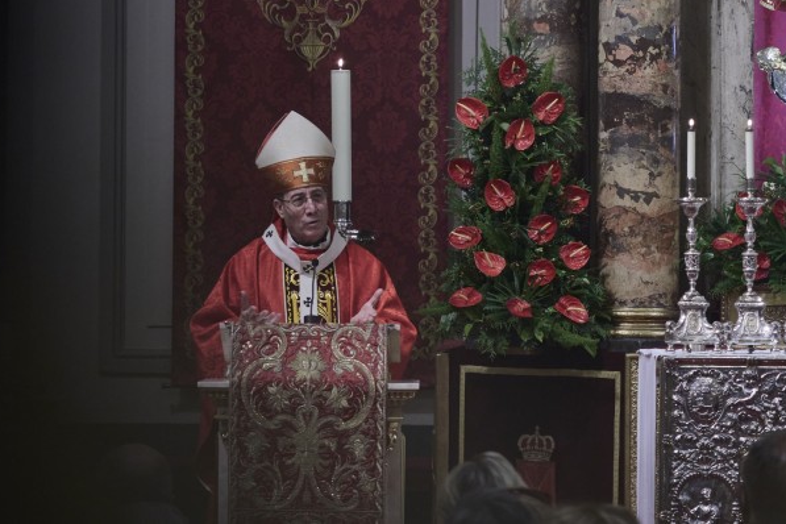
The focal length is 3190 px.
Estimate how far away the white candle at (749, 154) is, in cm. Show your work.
Endpoints: (749, 118), (749, 182)
Physical span ≈ 23.7 cm
Span in the image = 182 − 118 = 64 px
Distance = focal length × physical span / span in the image = 3190 × 23.7 / 64 = 1181.3 cm
